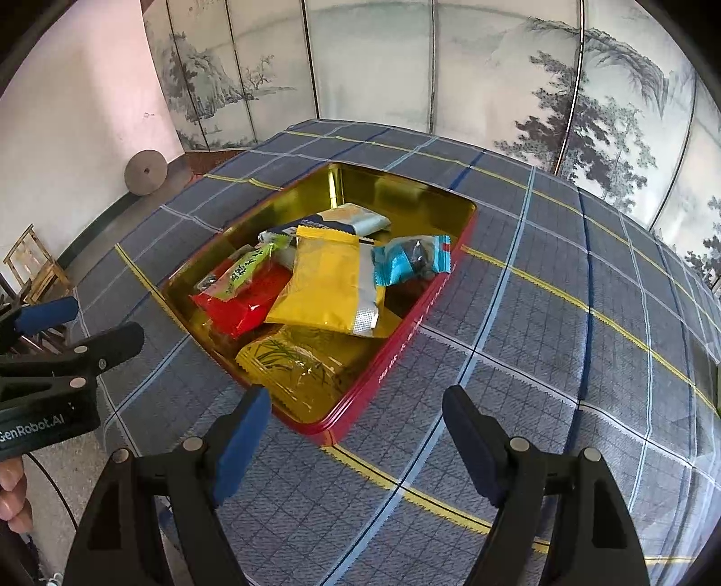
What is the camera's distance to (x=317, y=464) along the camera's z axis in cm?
15.3

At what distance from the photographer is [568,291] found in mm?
221

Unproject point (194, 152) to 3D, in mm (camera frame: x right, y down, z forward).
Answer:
(-1220, -1213, 1584)

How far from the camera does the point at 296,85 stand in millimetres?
902

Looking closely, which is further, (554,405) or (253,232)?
(253,232)

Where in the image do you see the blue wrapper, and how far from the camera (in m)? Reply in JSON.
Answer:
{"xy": [412, 264], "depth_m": 0.179}

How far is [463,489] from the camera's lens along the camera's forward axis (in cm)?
13.5

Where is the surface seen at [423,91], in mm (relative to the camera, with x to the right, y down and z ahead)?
(249, -800, 746)

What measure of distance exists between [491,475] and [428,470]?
0.098 m

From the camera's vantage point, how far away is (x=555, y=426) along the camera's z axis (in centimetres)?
14.9

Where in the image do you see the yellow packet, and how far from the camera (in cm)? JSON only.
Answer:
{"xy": [329, 289], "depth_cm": 16.0}

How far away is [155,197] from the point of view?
6.247 ft

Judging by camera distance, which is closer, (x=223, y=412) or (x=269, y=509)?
(x=269, y=509)

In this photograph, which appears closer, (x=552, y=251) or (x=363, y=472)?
(x=363, y=472)

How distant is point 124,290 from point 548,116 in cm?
112.4

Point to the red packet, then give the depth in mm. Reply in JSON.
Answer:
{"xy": [244, 307], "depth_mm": 171}

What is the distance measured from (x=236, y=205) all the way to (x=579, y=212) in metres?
0.525

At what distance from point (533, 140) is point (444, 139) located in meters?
0.505

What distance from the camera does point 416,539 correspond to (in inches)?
4.69

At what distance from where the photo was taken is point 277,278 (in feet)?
0.652
